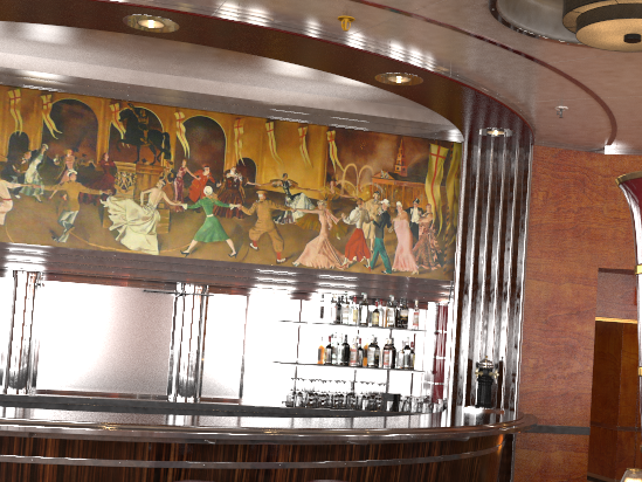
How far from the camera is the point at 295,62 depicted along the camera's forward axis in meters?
7.43

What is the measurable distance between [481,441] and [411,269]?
2234mm

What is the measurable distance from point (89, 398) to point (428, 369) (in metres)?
3.18

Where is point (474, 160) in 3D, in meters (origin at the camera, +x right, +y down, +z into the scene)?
(1.45, -0.76, 9.79)

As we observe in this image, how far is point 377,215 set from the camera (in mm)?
9655

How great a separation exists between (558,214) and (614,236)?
1.97ft

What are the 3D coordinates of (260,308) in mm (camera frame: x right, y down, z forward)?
(-556, 619, 9542)

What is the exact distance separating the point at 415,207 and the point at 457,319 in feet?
3.70

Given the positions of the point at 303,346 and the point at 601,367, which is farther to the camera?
the point at 601,367

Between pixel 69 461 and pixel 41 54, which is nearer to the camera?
pixel 69 461

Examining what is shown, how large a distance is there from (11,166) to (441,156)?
3878 mm

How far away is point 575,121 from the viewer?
886 centimetres

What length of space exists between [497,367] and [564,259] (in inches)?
51.2

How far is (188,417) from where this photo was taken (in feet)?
21.8

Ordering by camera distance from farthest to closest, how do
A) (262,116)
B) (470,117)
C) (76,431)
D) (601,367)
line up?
1. (601,367)
2. (262,116)
3. (470,117)
4. (76,431)

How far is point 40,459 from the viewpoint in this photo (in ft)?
19.7

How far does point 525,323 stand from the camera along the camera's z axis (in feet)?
31.6

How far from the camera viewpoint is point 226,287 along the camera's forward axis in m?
9.42

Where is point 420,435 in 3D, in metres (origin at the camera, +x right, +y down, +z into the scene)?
(0.65, 1.28, 6.75)

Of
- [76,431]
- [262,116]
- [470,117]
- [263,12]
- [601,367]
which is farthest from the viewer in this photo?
[601,367]

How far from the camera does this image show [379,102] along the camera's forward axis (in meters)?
9.63

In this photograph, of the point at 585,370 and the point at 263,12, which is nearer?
the point at 263,12

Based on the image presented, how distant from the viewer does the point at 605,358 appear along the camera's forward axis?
13002 mm
